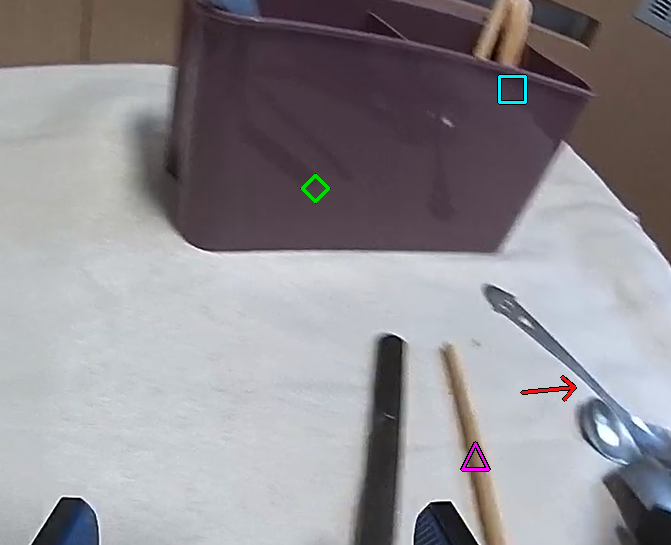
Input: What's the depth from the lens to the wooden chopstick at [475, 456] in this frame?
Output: 19.1 cm.
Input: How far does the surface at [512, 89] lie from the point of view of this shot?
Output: 22.1 cm.
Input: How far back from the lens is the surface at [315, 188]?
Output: 22.7 cm.
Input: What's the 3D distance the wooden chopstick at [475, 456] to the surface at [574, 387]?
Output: 7.4 cm.
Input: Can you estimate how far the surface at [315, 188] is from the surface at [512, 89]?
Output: 9.2 cm.
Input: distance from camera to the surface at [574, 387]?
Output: 23.5 cm.
